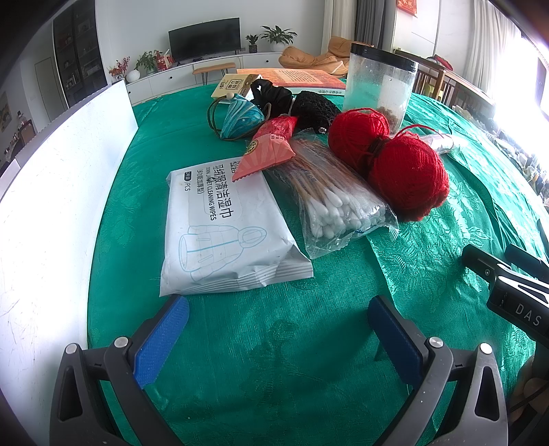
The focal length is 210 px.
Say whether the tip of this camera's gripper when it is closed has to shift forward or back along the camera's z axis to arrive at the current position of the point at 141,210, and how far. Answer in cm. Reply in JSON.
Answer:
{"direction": "forward", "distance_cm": 2.3}

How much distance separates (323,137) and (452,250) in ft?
0.556

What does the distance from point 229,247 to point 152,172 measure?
14.5 centimetres

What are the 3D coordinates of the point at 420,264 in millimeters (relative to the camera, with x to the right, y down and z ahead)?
(100, 20, 122)

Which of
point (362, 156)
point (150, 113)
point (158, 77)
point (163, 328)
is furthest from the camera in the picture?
point (158, 77)

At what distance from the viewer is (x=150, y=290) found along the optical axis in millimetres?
113

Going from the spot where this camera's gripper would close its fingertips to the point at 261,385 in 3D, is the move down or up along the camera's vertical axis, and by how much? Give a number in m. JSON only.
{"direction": "down", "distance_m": 0.038}

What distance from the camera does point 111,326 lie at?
9.6cm

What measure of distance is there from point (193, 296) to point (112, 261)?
7.9cm

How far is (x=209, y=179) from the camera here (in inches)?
5.82

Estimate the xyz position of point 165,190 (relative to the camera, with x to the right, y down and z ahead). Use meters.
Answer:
(-0.099, -0.041, 0.166)

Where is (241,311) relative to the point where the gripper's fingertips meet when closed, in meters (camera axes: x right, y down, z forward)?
(-0.019, 0.006, -0.022)

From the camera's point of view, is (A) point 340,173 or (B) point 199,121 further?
(B) point 199,121

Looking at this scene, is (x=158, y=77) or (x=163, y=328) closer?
(x=163, y=328)

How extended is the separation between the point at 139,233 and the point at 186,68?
2722mm

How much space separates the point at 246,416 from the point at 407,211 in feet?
0.528

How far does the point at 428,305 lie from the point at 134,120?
0.432 meters

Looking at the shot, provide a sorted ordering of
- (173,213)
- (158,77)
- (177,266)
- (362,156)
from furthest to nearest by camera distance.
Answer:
1. (158,77)
2. (362,156)
3. (173,213)
4. (177,266)

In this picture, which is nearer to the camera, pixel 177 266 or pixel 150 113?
pixel 177 266

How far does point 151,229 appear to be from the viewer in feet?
0.464

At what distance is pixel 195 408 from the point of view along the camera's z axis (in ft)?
0.245

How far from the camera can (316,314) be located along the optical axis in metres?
0.107

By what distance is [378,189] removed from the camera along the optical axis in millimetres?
136

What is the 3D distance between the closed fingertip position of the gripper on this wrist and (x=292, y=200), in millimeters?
61

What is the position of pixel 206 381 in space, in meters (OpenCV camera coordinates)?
(-0.036, 0.073, 0.084)

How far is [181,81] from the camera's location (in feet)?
6.053

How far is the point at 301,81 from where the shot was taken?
309mm
